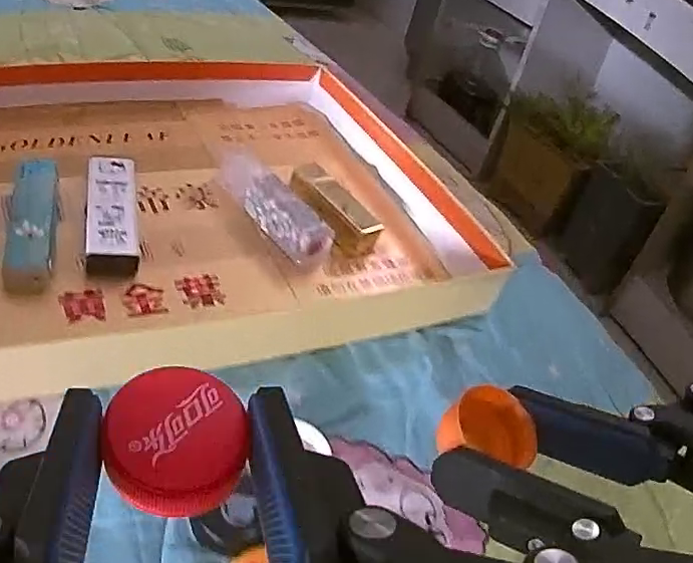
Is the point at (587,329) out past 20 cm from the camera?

yep

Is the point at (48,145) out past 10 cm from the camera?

yep

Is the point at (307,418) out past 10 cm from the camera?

yep

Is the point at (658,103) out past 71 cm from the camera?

yep

